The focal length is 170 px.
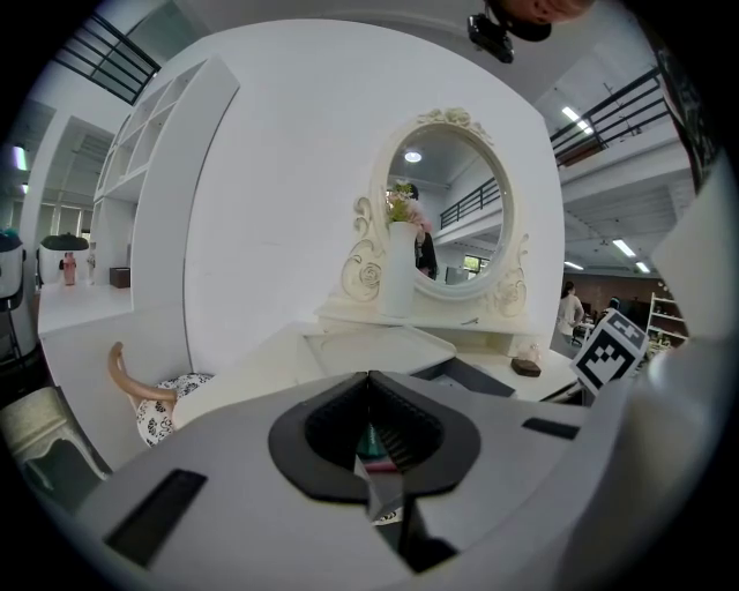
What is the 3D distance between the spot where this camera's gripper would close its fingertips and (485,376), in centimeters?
22.3

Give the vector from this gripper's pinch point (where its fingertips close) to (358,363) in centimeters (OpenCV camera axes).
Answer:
(-2.2, 4.1, 11.2)

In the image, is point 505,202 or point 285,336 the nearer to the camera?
point 285,336

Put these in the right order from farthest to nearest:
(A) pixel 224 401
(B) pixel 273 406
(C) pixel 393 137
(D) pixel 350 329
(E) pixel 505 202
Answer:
1. (E) pixel 505 202
2. (C) pixel 393 137
3. (D) pixel 350 329
4. (A) pixel 224 401
5. (B) pixel 273 406

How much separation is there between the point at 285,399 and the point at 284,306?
0.525 metres

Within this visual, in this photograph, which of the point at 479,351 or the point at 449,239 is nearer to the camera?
the point at 479,351

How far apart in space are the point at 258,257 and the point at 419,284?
1.750ft

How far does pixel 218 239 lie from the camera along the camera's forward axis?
0.525m

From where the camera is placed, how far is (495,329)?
41.8 centimetres

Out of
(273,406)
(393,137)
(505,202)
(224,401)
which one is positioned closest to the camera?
(273,406)

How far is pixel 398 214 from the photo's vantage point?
15.85 inches

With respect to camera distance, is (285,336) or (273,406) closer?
(273,406)

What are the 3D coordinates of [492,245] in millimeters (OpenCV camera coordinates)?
(441, -169, 536)

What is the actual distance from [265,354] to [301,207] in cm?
44.1

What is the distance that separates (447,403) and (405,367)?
16.7 cm

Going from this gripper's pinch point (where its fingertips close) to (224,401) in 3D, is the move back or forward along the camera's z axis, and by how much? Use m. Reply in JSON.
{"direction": "forward", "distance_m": 0.070}

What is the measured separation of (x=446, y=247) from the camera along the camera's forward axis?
0.538 metres

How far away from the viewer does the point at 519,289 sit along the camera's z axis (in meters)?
0.515

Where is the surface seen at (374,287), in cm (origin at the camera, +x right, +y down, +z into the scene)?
(1.6, -1.3, 49.6)

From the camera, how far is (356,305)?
1.646 feet

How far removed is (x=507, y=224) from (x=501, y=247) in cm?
9.3

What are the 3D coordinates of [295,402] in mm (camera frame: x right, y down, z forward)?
(-34, 51, 70)

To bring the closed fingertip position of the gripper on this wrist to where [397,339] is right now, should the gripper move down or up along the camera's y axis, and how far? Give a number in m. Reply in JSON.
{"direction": "down", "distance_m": 0.036}

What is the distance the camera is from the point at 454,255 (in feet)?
1.774

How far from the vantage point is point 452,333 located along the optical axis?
1.683 feet

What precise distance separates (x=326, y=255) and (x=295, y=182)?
0.902 ft

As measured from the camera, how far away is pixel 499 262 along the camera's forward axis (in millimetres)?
514
